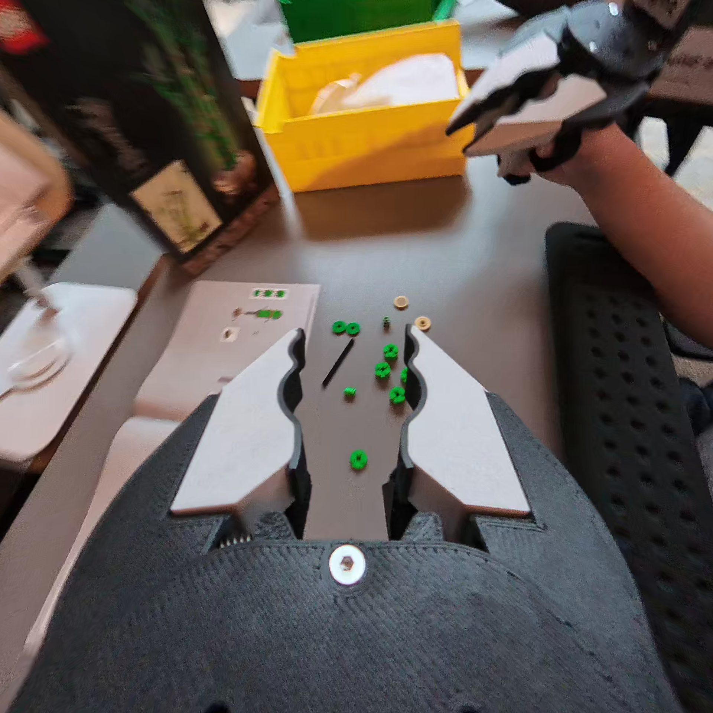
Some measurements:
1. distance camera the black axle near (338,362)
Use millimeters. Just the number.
327
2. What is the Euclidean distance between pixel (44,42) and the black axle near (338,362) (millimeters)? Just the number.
337
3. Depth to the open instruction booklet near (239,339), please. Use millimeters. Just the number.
359
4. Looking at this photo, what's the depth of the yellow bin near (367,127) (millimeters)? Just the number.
380
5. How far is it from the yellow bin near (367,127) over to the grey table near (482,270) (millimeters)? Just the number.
233
